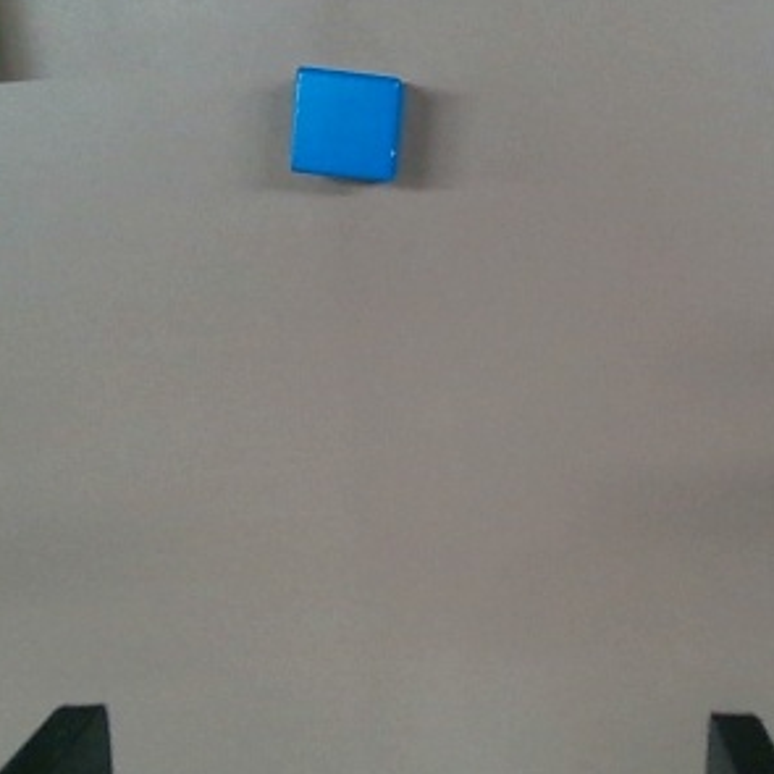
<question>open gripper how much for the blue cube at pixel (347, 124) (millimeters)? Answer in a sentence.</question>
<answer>The breadth of the blue cube at pixel (347, 124) is about 52 mm.</answer>
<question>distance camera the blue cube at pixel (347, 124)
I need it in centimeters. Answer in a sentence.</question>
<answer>The estimated depth of the blue cube at pixel (347, 124) from the camera is 48.4 cm.</answer>
